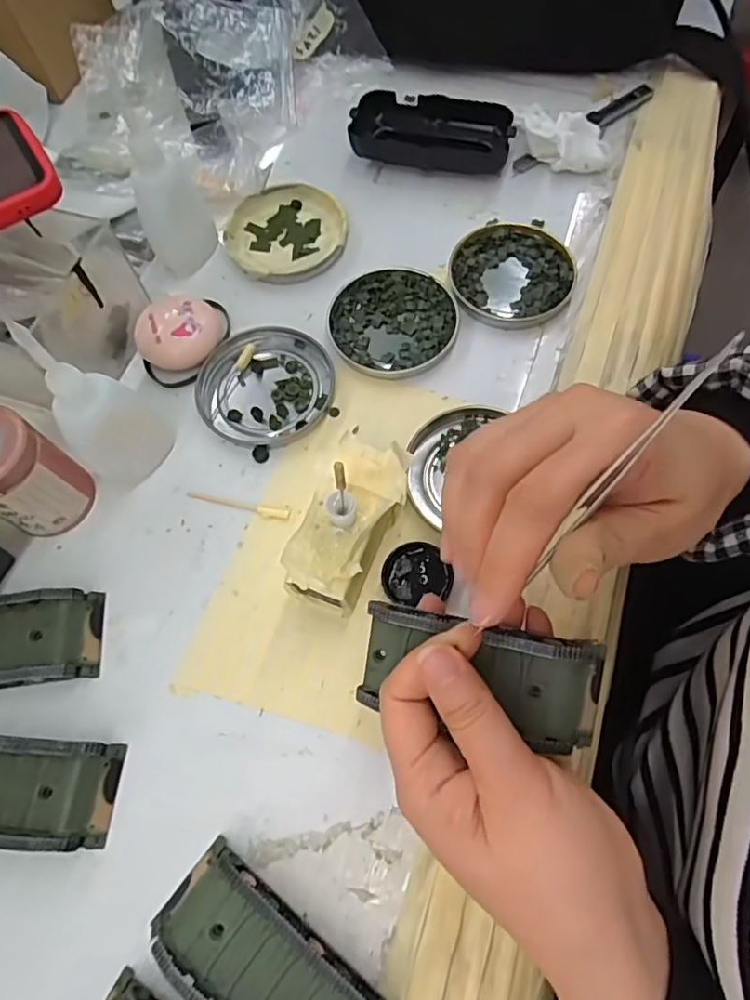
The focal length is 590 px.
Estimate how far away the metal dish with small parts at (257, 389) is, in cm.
35.1
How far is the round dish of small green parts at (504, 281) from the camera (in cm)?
37.9
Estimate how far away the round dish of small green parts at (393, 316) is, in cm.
36.7
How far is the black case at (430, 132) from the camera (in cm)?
41.9
